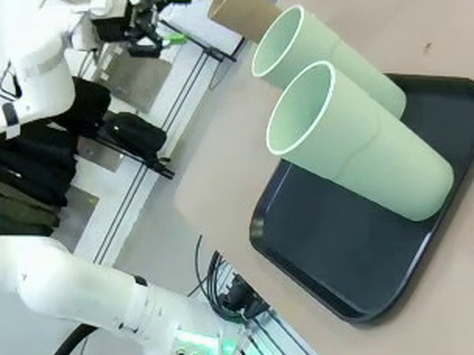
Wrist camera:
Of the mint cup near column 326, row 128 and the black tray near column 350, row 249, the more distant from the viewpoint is the black tray.
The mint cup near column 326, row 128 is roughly 7.2 centimeters across.
